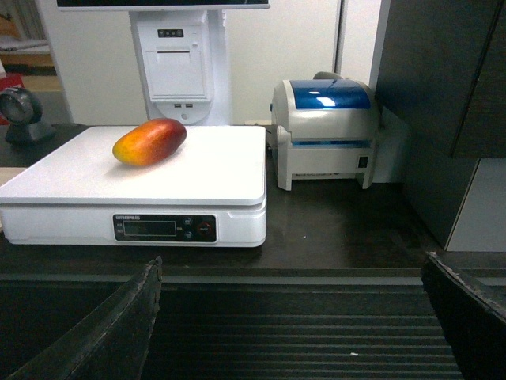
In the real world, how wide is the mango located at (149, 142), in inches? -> 2.4 in
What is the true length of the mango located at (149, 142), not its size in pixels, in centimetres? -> 11.2 cm
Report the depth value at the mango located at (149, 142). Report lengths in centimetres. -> 44.6 cm
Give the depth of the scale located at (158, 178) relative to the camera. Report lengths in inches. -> 17.1 in
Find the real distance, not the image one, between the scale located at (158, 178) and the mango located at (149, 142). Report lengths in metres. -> 0.054 m
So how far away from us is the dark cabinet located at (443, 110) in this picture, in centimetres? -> 32.1 cm
